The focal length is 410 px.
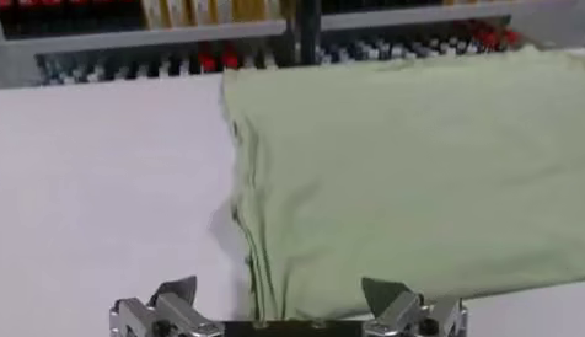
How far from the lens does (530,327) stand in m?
0.239

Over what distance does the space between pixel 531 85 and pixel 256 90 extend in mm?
359

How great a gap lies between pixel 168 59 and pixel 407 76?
1.073m

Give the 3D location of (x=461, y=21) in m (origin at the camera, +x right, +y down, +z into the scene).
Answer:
(0.636, -0.554, 1.617)

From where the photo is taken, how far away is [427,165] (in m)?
0.389

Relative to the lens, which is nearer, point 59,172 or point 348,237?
point 348,237

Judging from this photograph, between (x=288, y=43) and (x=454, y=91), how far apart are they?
84.4 centimetres

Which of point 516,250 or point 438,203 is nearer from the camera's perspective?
point 516,250

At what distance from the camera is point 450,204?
13.24 inches

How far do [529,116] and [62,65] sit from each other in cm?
148.3

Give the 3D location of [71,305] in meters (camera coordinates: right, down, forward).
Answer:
(-0.139, 0.086, 0.240)

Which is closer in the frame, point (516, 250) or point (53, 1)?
point (516, 250)

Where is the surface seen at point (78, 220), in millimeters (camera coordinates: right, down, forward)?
(-175, 42, 315)

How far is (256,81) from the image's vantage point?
0.584 m

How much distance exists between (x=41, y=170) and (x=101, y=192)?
0.284 ft

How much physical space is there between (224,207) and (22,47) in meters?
1.183

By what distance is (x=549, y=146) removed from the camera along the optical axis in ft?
1.378

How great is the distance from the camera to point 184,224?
1.029ft

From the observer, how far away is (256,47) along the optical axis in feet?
4.915

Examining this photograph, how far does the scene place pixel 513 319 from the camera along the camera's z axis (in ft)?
0.801

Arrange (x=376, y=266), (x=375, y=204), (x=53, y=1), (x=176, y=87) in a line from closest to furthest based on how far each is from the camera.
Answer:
1. (x=376, y=266)
2. (x=375, y=204)
3. (x=176, y=87)
4. (x=53, y=1)

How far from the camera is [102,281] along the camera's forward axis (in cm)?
25.8

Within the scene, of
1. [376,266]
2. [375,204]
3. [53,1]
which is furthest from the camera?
[53,1]
